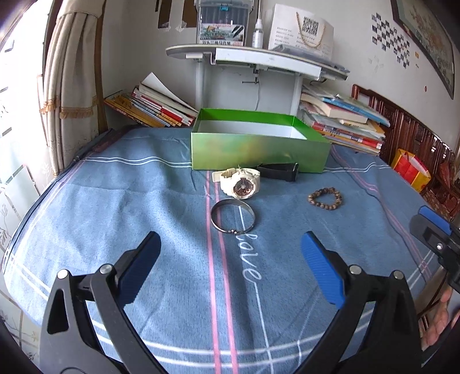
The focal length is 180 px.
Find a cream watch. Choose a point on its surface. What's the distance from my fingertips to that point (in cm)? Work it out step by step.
Where the fingertips would meet: pixel (229, 228), depth ≈ 13.1 cm
Cream watch: pixel (240, 183), depth ≈ 25.3 cm
Forward = object depth - fingertip depth = 25.3 - 13.1 = 12.2 cm
Right of the fingertips ≈ 1.5 cm
Down from the fingertips ≈ -3.3 cm
Distance = √(forward² + right² + down²) = √(12.2² + 1.5² + (-3.3)²) = 12.7 cm
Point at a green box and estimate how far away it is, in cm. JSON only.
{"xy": [227, 138], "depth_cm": 28.9}
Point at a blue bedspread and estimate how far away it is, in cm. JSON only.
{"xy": [224, 303], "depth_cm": 13.8}
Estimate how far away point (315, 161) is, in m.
0.328
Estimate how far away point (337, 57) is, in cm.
50.3
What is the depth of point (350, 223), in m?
0.230
